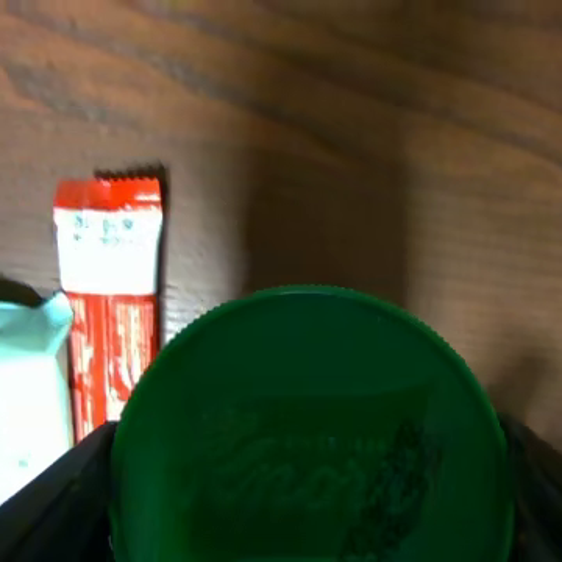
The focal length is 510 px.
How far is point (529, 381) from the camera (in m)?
0.187
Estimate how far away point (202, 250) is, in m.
0.165
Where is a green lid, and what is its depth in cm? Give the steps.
Position in the image: (308, 450)
Endpoints: (119, 424), (497, 424)
Span in pixels = 497 - 119 = 378 px
Physical span ≈ 5.9 cm
Depth = focal length · physical span / span in pixels = 510 · 5.9 / 378 = 8.0 cm
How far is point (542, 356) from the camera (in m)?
0.186
